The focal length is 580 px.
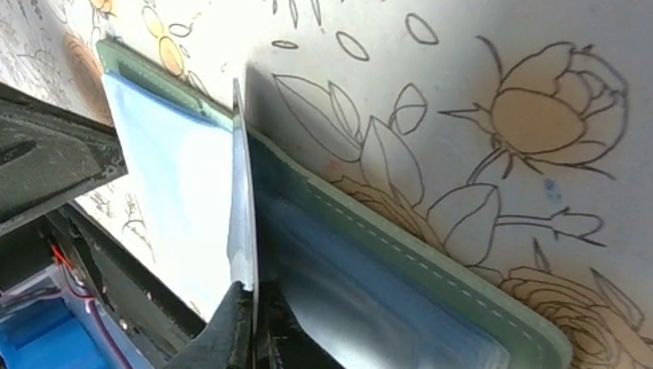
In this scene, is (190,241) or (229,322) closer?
(229,322)

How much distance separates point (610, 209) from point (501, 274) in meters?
0.025

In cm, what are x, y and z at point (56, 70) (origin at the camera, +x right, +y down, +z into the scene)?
(-11.8, -5.0, 24.4)

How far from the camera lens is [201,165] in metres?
0.162

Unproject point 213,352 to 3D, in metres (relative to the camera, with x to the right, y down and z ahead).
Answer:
(-0.019, 0.028, 0.093)

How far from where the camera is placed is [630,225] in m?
0.078

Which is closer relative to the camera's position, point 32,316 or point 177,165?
point 177,165

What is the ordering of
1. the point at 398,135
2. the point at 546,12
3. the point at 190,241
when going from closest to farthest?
the point at 546,12 → the point at 398,135 → the point at 190,241

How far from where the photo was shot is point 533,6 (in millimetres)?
74

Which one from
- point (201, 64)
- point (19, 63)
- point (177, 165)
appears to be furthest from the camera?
point (19, 63)

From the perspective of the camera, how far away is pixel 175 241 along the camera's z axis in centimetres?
19.9

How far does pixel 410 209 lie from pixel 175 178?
0.091 metres

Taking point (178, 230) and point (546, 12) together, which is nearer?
point (546, 12)

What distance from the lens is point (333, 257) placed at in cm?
13.1

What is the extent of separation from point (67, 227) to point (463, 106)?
1.288 ft

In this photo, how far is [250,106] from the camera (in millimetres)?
135

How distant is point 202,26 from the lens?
13.3 centimetres

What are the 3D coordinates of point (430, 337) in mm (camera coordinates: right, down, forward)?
(20, 31, 117)

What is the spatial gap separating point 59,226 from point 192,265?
0.911 ft

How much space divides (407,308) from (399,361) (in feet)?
0.053

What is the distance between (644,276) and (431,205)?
3.5 centimetres

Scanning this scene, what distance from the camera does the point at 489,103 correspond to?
8.5 centimetres

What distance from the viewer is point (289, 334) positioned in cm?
10.4
